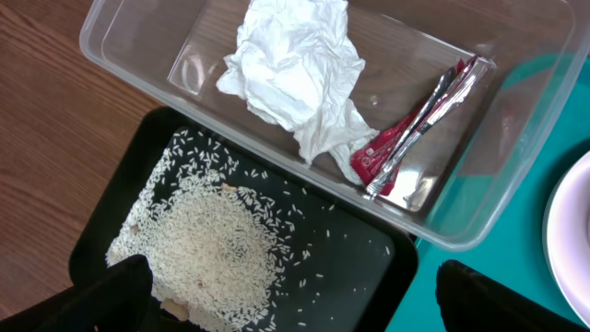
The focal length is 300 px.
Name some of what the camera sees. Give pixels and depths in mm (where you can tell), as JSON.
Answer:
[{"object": "white rice grains", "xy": [212, 241], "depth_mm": 296}, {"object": "crumpled white paper tissue", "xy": [287, 75], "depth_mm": 268}, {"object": "shallow black tray", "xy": [359, 267], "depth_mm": 278}, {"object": "clear rectangular plastic tub", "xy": [138, 55]}]

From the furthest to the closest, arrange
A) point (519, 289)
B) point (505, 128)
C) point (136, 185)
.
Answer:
point (136, 185) → point (519, 289) → point (505, 128)

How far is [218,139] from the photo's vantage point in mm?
304

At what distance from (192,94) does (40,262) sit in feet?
0.81

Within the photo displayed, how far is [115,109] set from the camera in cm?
32.4

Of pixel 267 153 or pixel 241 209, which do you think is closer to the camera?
pixel 267 153

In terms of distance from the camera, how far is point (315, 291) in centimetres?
28.1

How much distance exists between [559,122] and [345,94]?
0.637 feet

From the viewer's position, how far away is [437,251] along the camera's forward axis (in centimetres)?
26.8

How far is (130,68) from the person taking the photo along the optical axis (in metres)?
0.26

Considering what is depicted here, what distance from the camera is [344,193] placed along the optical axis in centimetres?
19.4

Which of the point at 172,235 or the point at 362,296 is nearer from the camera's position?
the point at 362,296

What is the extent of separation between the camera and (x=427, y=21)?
27.6 centimetres

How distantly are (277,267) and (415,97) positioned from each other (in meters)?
0.21

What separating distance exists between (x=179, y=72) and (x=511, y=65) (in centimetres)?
31.7

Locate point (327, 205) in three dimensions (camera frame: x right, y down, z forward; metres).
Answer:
(0.030, 0.036, 0.286)

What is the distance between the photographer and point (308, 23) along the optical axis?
0.28m

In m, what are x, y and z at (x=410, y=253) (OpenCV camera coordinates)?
(0.098, 0.074, 0.255)
